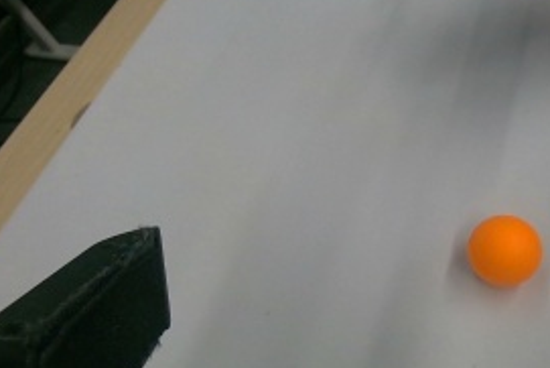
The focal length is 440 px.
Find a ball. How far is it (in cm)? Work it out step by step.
Location: (504, 251)
Edges: (467, 252), (542, 252)
Size in the image = 542 - 467 = 75 px
Actual size: about 4.0 cm
Distance from the camera = focal length * actual size / size in the image = 440 * 4.0 / 75 = 23.5 cm
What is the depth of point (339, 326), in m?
0.27
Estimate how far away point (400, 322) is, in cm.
26.3
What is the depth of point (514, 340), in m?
0.25
